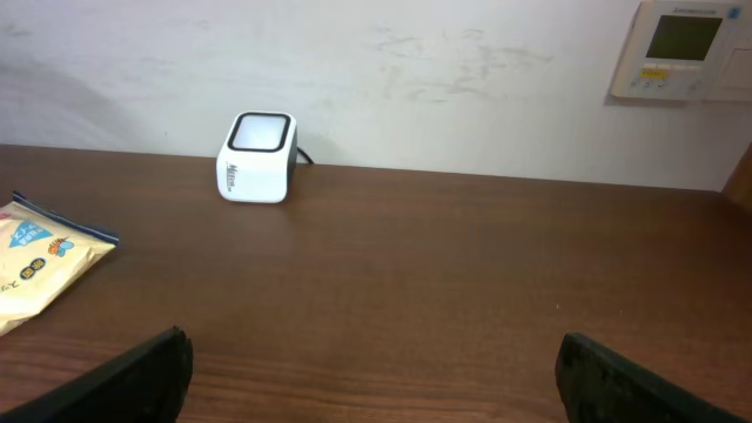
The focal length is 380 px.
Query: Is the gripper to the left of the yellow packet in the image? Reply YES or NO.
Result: NO
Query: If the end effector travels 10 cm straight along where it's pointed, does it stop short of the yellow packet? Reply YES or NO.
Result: YES
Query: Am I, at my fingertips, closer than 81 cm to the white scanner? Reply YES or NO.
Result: YES
